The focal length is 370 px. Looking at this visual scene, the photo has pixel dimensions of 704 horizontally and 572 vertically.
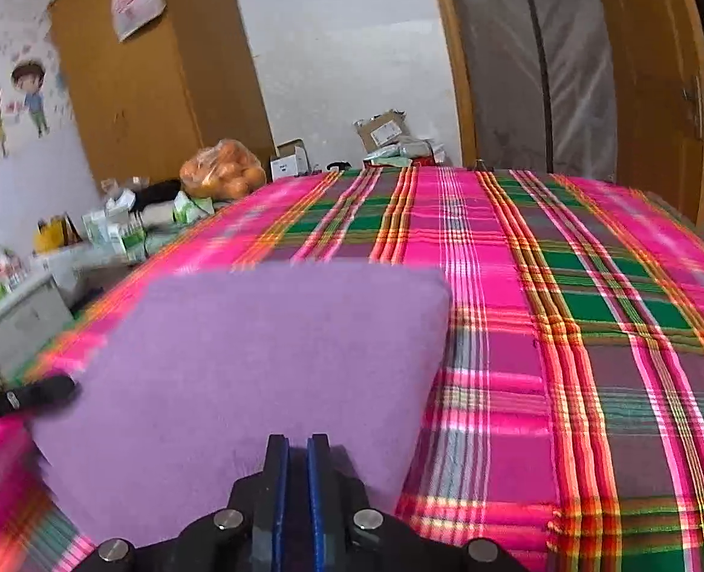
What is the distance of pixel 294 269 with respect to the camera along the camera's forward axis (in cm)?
22.5

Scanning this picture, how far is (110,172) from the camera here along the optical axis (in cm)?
151.7

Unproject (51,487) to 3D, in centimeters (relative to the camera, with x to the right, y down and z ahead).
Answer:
(-16.3, 10.4, 13.1)

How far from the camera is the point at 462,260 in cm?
31.2

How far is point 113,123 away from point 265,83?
0.763 metres

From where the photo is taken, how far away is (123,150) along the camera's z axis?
143.1 centimetres

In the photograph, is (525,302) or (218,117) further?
(218,117)

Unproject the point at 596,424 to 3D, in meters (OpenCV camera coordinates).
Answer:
(0.124, 0.060, 0.146)

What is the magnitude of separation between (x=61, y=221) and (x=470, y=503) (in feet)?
5.660

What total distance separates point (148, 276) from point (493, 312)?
361 millimetres

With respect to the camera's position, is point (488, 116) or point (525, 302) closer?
point (525, 302)

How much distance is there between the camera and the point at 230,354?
6.88 inches

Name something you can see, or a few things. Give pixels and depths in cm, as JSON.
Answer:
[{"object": "bed", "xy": [606, 349], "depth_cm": 19.3}]

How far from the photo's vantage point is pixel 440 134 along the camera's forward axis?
5.092 feet

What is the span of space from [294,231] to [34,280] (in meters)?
1.202

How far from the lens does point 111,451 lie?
0.441 ft

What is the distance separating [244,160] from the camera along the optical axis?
1210mm

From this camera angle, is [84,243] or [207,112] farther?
[207,112]
